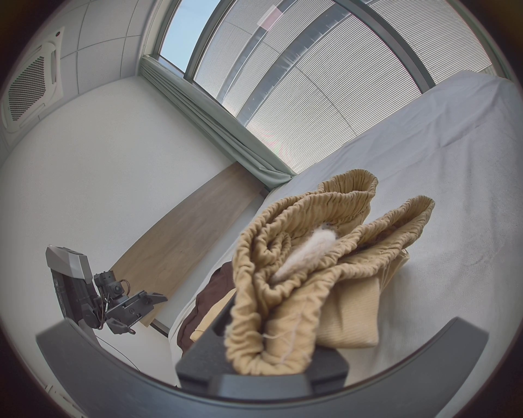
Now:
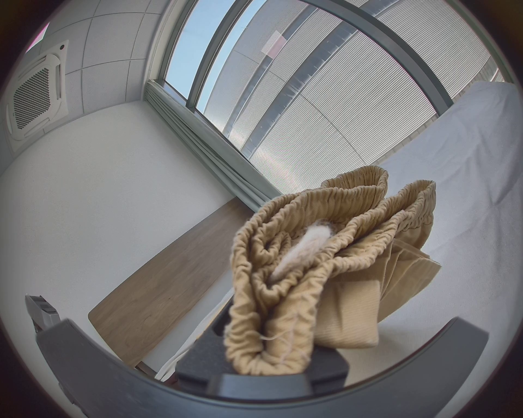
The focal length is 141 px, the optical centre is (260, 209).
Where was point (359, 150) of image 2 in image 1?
[347, 119]
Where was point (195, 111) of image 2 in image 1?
[193, 83]
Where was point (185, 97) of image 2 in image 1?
[182, 70]
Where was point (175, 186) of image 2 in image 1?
[178, 153]
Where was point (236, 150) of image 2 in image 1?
[234, 118]
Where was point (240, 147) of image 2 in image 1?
[235, 116]
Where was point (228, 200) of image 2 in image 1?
[229, 165]
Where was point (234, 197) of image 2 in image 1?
[235, 161]
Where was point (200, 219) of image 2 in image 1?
[204, 181]
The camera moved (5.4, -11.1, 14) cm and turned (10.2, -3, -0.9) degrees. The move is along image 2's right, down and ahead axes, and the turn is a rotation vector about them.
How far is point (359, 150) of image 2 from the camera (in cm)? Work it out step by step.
Match in image 1: (347, 119)
Lens distortion: too large to triangulate
Depth ≈ 75.2 cm
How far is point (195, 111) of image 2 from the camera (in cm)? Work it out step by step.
Match in image 1: (193, 83)
Lens distortion: too large to triangulate
Depth ≈ 125.1 cm
